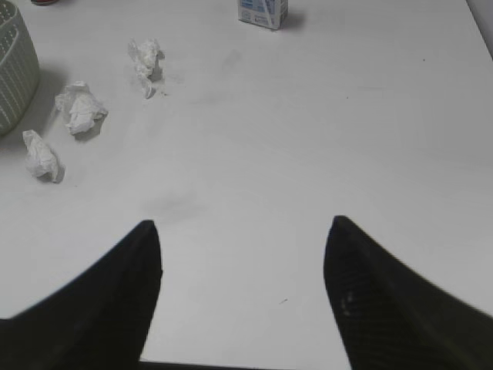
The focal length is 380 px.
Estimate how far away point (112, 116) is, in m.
0.451
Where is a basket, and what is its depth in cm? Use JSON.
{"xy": [19, 65], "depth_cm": 43.0}
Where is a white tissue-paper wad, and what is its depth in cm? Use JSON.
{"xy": [81, 108], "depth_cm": 42.9}
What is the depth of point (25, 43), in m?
0.442
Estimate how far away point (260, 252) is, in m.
0.341
